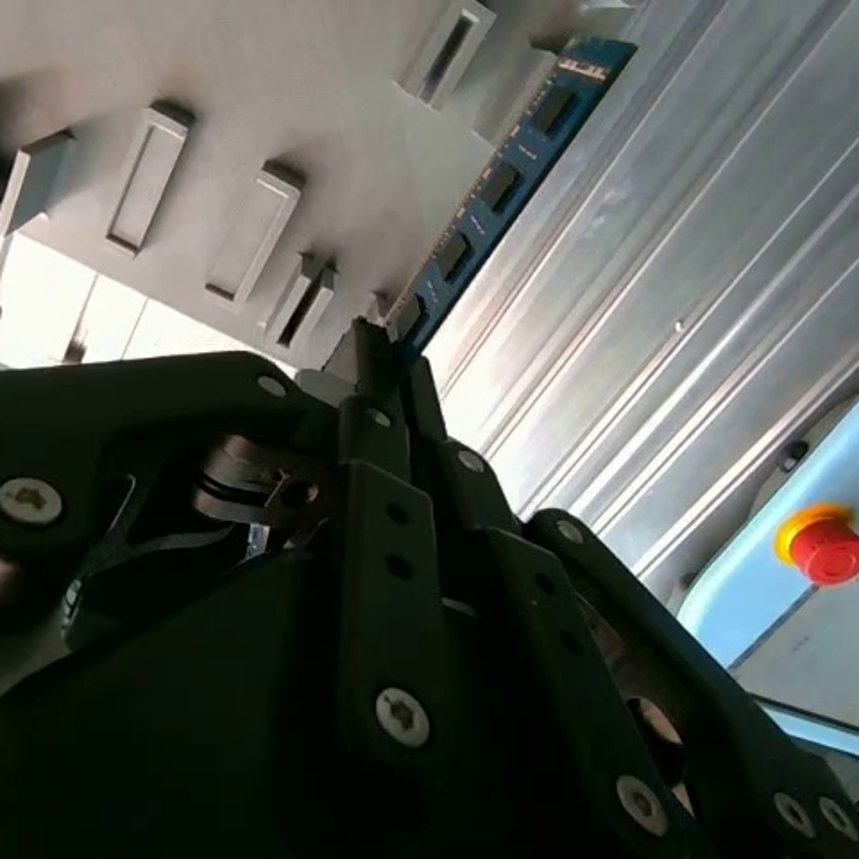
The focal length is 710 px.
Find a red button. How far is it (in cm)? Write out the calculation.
Pixel: (831, 555)
Edge pixels: (805, 528), (855, 577)
Span in the image = √((855 − 805)² + (577 − 528)²) = 70 px
Actual span ≈ 3.0 cm
Depth = focal length × actual span ÷ span in the image = 710 × 3.0 ÷ 70 = 30.4 cm
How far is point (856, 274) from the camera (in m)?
0.31
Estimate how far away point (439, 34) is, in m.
0.24
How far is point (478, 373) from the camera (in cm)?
33.1
